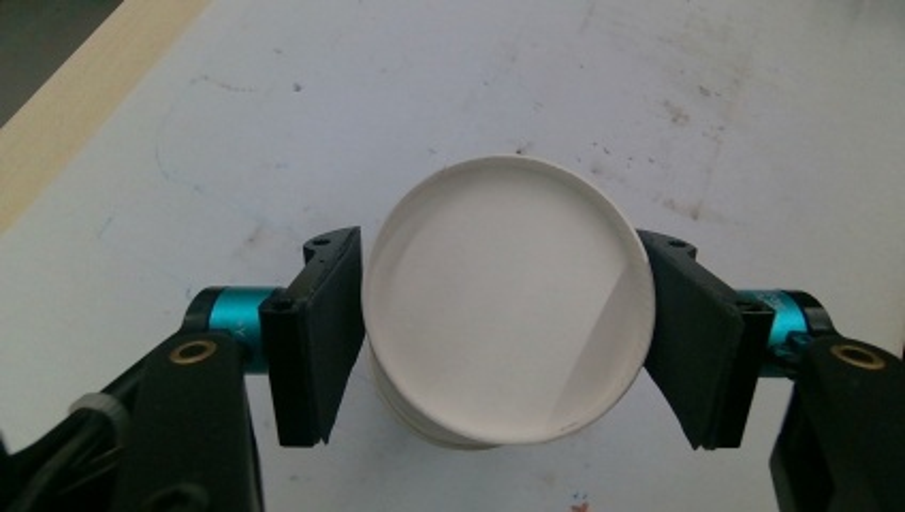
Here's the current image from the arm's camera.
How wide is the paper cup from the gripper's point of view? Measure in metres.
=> 0.052 m
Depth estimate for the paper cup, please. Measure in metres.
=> 0.083 m
